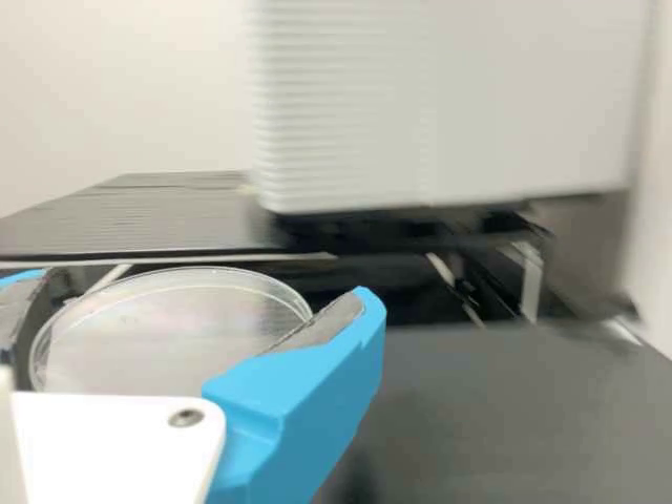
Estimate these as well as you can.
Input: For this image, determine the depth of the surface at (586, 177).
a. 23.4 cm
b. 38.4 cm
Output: b.
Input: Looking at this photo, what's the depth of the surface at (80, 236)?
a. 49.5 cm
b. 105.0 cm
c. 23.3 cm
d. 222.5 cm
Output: a.
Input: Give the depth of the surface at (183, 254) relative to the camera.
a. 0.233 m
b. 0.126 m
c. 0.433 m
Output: c.
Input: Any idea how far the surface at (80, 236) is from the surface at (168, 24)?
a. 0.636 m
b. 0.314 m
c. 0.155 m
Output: a.
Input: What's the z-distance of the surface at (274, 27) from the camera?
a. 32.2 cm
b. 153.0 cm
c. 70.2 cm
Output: a.
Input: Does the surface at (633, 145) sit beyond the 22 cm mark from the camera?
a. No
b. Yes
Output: b.
